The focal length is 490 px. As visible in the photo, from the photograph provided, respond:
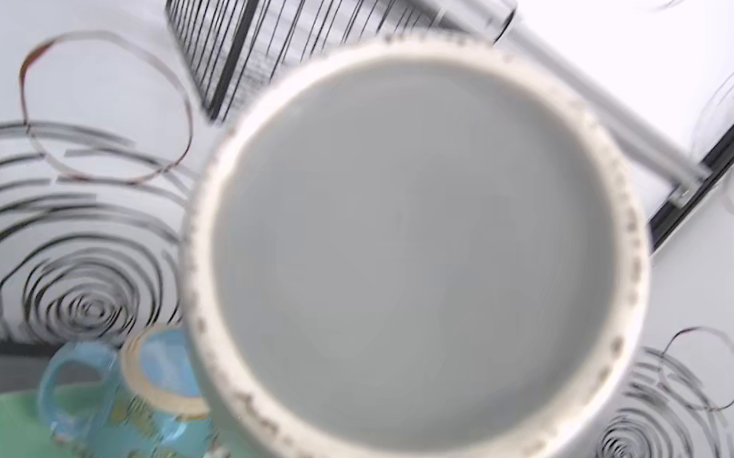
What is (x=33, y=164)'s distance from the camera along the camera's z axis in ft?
1.371

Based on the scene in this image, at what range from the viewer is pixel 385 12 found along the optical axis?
0.418 metres

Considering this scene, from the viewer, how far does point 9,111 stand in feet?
1.290

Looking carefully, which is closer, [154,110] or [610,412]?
[610,412]

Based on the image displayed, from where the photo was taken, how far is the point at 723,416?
677mm

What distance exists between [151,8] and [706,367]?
0.833 m

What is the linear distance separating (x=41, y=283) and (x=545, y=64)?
0.519 metres

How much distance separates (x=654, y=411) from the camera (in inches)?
29.64

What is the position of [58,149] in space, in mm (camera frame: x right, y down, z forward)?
(-247, -56, 419)

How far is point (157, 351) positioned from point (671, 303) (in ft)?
2.548

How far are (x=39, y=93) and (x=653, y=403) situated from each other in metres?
0.884

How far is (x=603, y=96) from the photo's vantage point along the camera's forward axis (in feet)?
1.834

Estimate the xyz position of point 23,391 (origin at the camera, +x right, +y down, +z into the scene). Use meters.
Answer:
(-0.287, 0.130, 0.415)

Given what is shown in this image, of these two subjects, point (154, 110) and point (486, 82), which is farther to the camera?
point (154, 110)

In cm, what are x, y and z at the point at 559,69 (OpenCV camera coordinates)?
(19.8, -14.9, 51.0)

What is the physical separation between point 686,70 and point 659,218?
0.835ft

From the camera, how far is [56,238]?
453mm

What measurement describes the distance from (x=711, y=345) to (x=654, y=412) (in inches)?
5.30

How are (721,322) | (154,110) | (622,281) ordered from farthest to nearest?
(721,322)
(154,110)
(622,281)

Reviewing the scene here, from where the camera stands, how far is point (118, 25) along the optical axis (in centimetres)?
39.1

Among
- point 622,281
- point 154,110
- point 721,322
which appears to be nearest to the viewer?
point 622,281

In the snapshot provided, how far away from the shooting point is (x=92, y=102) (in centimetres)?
41.0
